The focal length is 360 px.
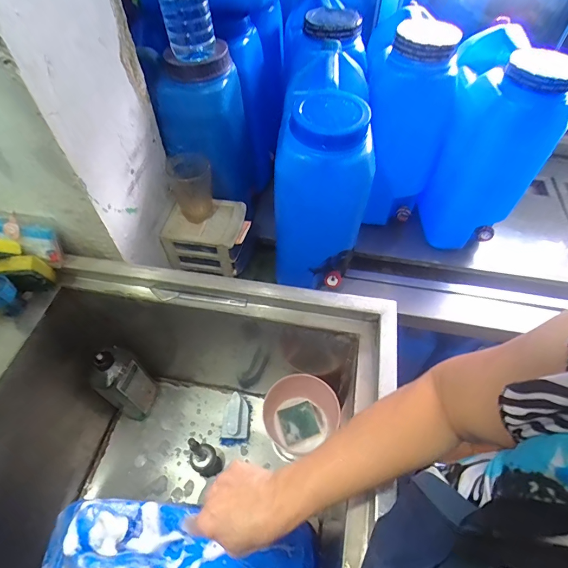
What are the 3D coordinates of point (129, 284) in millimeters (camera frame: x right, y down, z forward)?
(-262, 0, 618)

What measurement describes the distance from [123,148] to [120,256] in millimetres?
185

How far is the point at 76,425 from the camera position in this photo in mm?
816

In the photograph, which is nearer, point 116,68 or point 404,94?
point 116,68

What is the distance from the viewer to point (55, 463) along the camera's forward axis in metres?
0.773

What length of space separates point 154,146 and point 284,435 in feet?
2.135

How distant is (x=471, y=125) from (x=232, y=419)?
33.17 inches

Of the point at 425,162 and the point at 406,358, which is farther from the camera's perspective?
the point at 406,358

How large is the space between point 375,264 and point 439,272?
0.169 meters

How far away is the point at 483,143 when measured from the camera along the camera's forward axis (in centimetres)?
85.9

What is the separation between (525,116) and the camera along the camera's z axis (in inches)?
28.38

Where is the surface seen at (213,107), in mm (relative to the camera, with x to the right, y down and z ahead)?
(-139, -351, 722)

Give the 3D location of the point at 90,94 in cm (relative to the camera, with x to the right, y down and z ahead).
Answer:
(-27.5, -26.9, 51.7)

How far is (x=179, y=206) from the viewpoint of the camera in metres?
0.811

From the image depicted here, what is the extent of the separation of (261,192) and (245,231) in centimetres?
21.7

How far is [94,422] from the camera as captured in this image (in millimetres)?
823

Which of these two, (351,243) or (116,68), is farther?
(351,243)

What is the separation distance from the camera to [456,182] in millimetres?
1070

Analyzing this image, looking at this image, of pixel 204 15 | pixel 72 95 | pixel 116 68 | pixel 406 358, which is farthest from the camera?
pixel 406 358

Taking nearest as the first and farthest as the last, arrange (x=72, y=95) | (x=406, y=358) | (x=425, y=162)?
(x=72, y=95) → (x=425, y=162) → (x=406, y=358)

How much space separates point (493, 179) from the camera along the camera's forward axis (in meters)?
1.020

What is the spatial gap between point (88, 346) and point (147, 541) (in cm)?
37.1

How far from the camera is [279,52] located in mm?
1017
